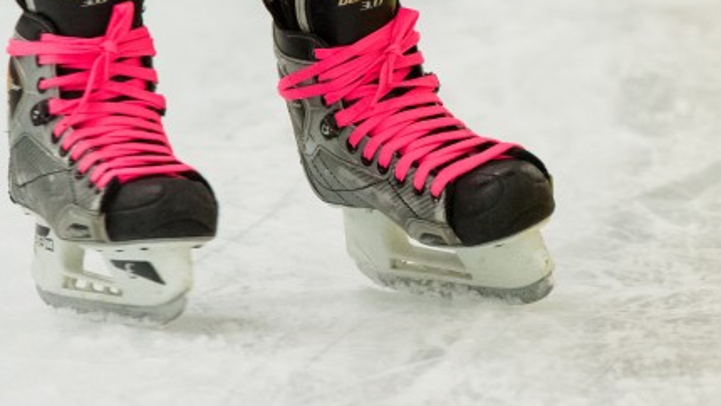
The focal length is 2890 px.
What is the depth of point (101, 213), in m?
1.96
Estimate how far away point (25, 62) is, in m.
2.00
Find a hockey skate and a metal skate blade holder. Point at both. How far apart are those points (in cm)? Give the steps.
Hockey skate: at (99, 138), depth ≈ 198.3 cm
Metal skate blade holder: at (450, 264), depth ≈ 205.0 cm
Offset across the image ≈ 25.0 cm
Depth offset = 205.0 - 198.3 = 6.7 cm
Total distance = √(offset across the image² + depth offset²) = √(25.0² + 6.7²) = 25.9 cm
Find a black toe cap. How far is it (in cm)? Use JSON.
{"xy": [160, 210], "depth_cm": 195.0}
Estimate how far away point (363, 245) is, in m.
2.05
